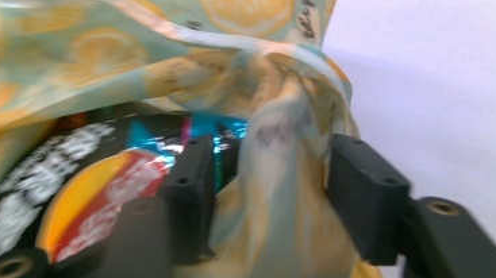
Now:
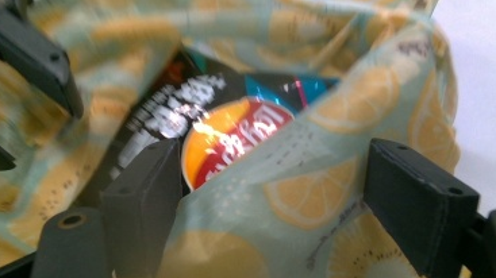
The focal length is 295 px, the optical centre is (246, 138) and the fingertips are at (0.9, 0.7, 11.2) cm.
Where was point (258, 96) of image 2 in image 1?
[140, 147]
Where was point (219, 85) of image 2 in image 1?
[105, 133]
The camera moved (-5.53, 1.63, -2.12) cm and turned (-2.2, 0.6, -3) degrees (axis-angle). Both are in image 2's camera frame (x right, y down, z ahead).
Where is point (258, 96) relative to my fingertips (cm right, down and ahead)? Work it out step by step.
Same point in image 1: (140, 147)
Lens distortion: small
With the camera's turn undone = (140, 147) rotated by (2.2, -0.6, 3) degrees = (136, 130)
Shift in x = 136 - 258 = -122 px
Pixels from centre = 136 - 246 = -110 px
Depth = (focal length * move right - pixels from centre * move ahead) / shift = (295 * (-5.53) - (-110) * (-2.12)) / (-122) = (-1631.35 - 233.2) / (-122) = -1864.55 / (-122) = 15.3 cm
Right of the camera = (x - centre x) * depth / focal length = (258 - 246) * 15.3 / 295 = 0.6 cm
Down from the camera = (y - centre y) * depth / focal length = (96 - 138) * 15.3 / 295 = -2.2 cm
From the fingertips = (right, down, depth) - fingertips = (0.6, -2.2, 15.3) - (0.9, 0.7, 11.2) = (-0.3, -2.9, 4.1) cm
Between the fingers? no
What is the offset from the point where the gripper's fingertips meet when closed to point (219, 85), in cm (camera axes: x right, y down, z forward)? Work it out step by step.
Same point in image 1: (105, 133)
Lens distortion: small
With the camera's turn undone = (105, 133) rotated by (2.2, -0.6, 3) degrees = (102, 114)
Shift in x = 102 - 219 = -117 px
Pixels from centre = 102 - 246 = -144 px
Depth = (focal length * move right - pixels from centre * move ahead) / shift = (295 * (-5.53) - (-144) * (-2.12)) / (-117) = (-1631.35 - 305.28) / (-117) = -1936.63 / (-117) = 16.6 cm
Right of the camera = (x - centre x) * depth / focal length = (219 - 246) * 16.6 / 295 = -1.5 cm
Down from the camera = (y - centre y) * depth / focal length = (85 - 138) * 16.6 / 295 = -3.0 cm
From the fingertips = (right, down, depth) - fingertips = (-1.5, -3.0, 16.6) - (0.9, 0.7, 11.2) = (-2.4, -3.7, 5.4) cm
Between the fingers? no
